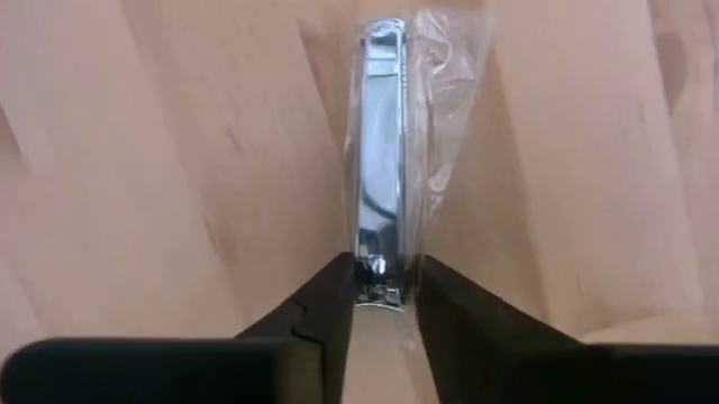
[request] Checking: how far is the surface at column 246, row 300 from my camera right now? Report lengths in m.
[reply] The camera is 0.116 m from the surface at column 246, row 300.
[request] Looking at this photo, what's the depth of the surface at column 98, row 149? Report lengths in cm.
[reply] It's 11.1 cm away.
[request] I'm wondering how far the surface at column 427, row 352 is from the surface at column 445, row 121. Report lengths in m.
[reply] Straight line: 0.063 m.
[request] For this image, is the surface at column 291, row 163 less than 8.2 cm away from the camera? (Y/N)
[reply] N
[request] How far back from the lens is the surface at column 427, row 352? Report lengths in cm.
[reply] It's 9.1 cm away.
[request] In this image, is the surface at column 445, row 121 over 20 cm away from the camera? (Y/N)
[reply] N
